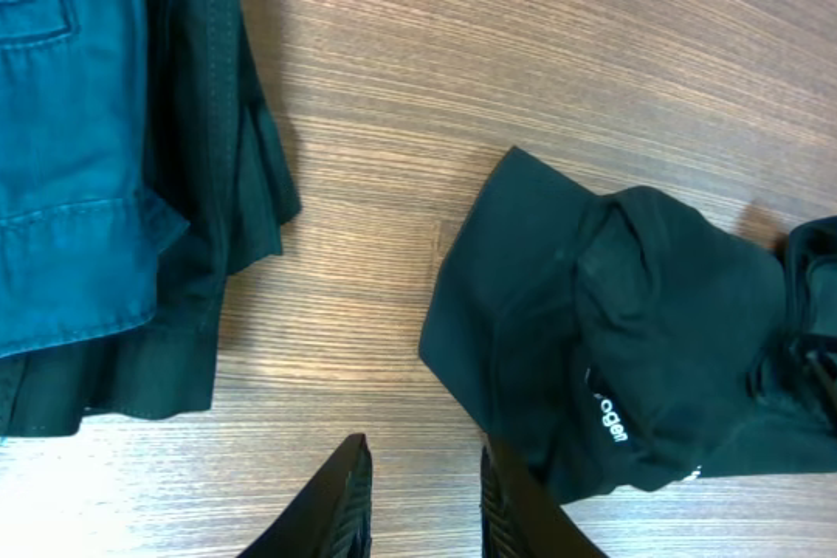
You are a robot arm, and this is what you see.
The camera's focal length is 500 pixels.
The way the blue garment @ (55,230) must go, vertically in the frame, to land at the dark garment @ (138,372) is down.
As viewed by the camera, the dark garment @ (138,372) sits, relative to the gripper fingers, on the left.
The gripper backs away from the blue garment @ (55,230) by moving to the right.
